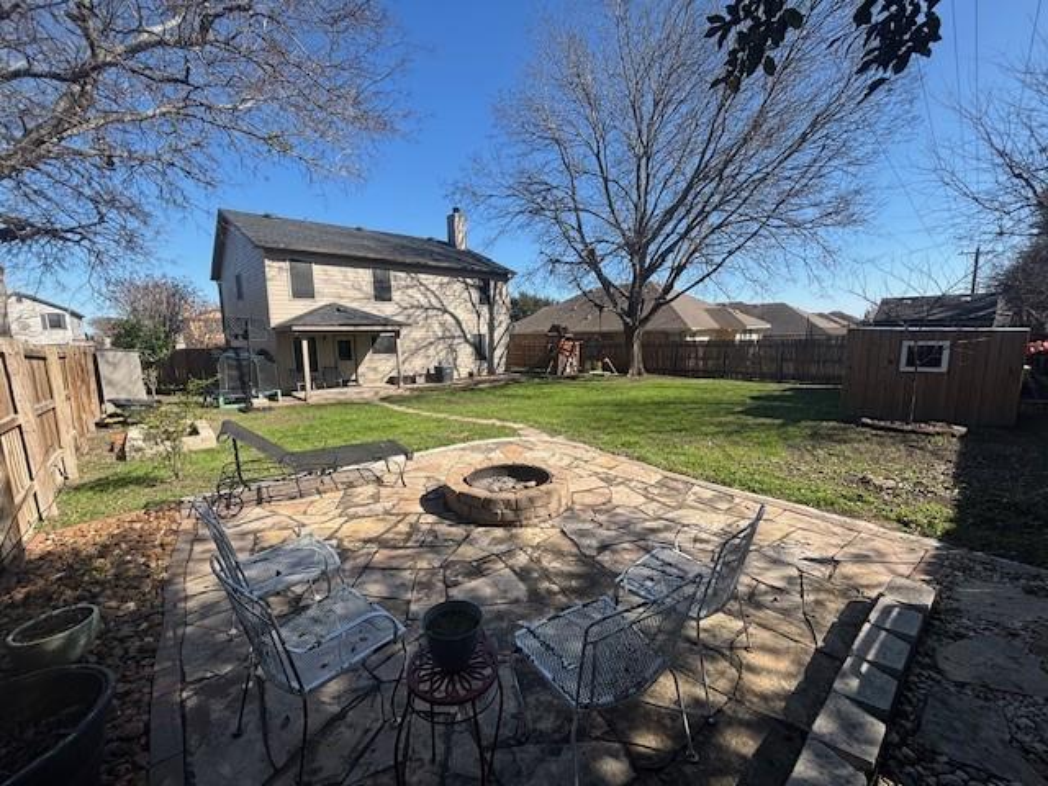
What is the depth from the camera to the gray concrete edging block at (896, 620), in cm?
285.5
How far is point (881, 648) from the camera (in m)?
2.584
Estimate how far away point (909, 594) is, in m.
3.182
